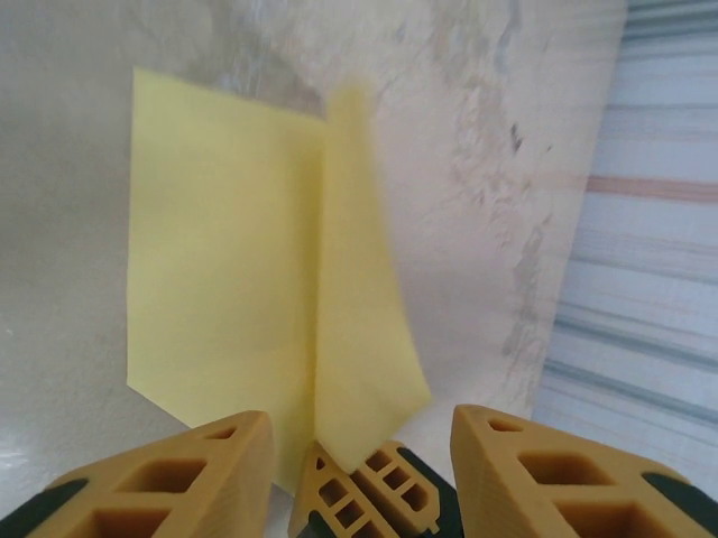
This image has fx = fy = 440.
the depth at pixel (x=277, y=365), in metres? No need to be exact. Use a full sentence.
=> Pixel (x=277, y=365) is at a depth of 0.20 metres.
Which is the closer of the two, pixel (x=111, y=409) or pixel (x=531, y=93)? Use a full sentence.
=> In the comparison between pixel (x=111, y=409) and pixel (x=531, y=93), the closer to the camera is pixel (x=111, y=409).
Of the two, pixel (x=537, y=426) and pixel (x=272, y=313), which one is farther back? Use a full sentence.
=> For pixel (x=537, y=426) versus pixel (x=272, y=313), the deeper object is pixel (x=272, y=313).
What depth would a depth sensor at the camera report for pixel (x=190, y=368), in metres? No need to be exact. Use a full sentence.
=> Along the camera's viewing axis, pixel (x=190, y=368) is 0.16 metres out.
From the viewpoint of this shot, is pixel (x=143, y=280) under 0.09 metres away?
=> No.
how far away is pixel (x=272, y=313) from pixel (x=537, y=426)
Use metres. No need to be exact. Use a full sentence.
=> A string stretched from pixel (x=537, y=426) to pixel (x=272, y=313) would measure 0.13 metres.
